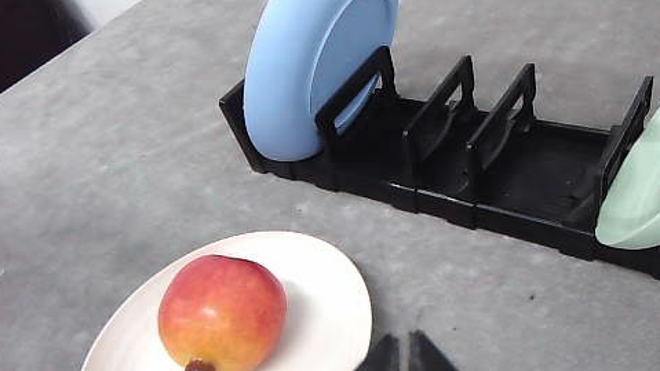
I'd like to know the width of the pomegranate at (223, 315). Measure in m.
Close to 0.080 m.
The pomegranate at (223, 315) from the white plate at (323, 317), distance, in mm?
My estimate is 78 mm.
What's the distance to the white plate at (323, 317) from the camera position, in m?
0.438 m or so.
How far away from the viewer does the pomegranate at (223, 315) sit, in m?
The camera is 0.382 m from the pomegranate at (223, 315).
